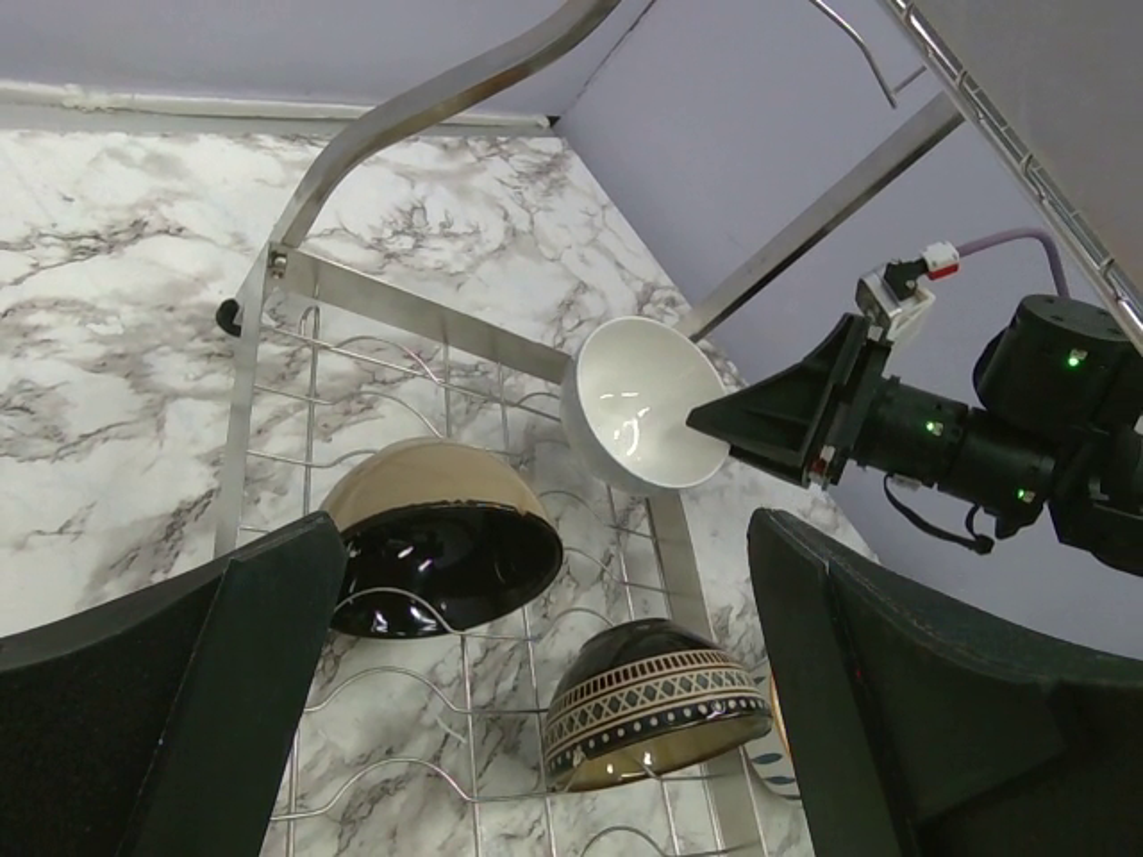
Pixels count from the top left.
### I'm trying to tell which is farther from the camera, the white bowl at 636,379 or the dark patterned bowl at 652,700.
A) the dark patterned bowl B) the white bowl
B)

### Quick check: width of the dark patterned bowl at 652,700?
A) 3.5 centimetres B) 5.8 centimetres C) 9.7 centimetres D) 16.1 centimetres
C)

